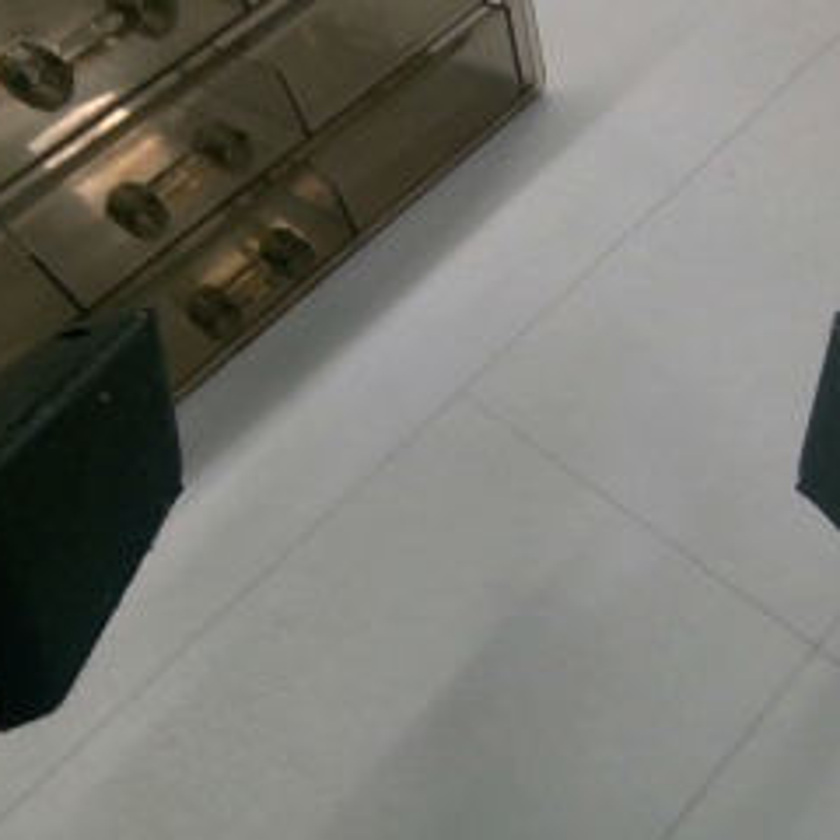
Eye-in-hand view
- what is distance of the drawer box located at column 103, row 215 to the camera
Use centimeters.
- Maybe 16.4 cm.
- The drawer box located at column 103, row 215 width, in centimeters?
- 2.6 cm or so.
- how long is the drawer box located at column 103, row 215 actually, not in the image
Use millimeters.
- About 67 mm, I think.
